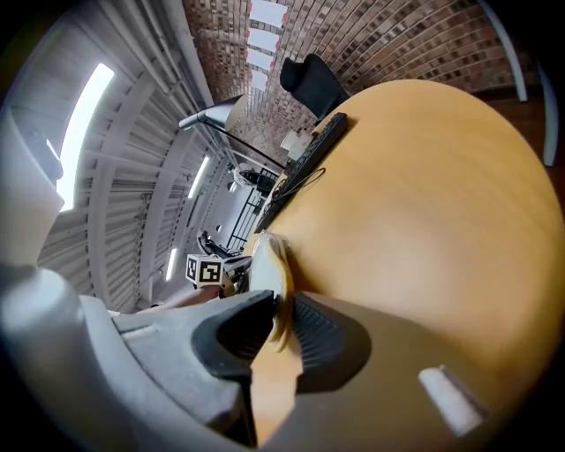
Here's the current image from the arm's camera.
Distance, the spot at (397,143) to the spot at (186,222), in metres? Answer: Around 5.379 m, point to point.
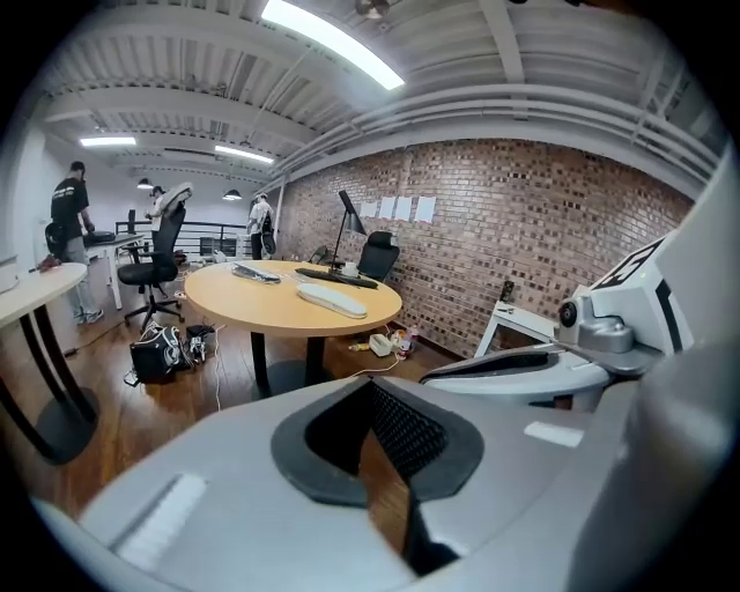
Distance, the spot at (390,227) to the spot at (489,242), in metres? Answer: Around 1.190 m, point to point.
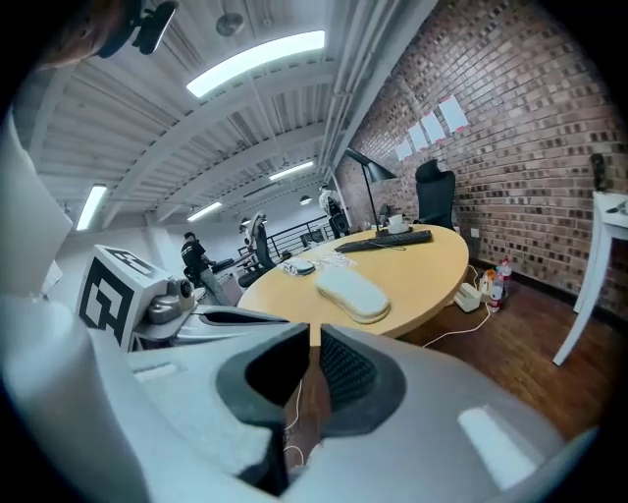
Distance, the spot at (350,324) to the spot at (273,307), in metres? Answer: Around 0.261 m, point to point.
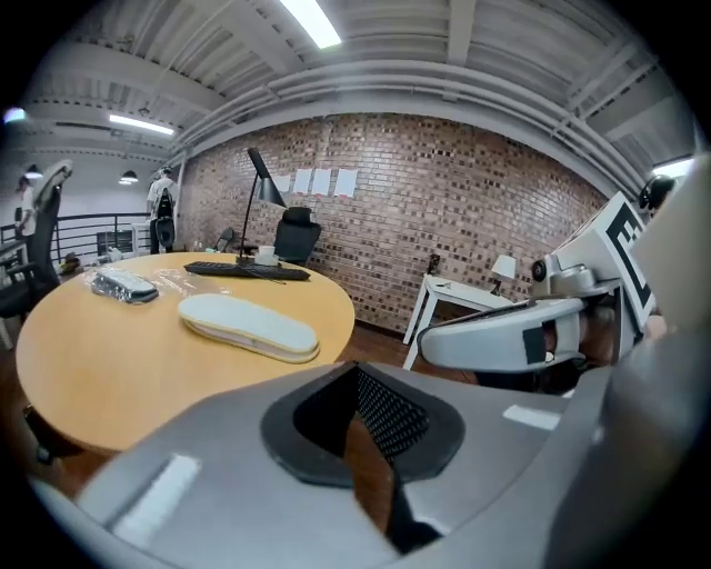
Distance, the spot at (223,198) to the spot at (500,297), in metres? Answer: Around 3.935 m, point to point.
